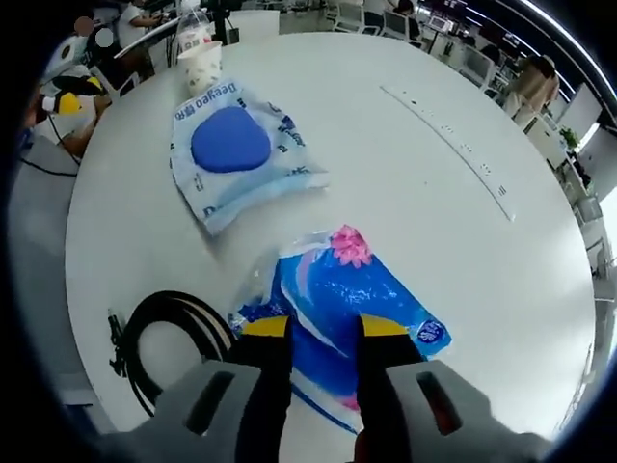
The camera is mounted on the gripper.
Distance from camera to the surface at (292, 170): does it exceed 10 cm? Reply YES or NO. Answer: YES
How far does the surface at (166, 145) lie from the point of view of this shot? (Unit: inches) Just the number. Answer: 7.1
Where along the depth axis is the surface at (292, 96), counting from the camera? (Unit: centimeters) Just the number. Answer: 22.9
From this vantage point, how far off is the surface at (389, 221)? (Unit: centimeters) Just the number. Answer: 16.1
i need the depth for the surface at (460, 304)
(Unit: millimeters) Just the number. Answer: 134
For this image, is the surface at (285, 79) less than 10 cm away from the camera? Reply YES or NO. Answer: NO
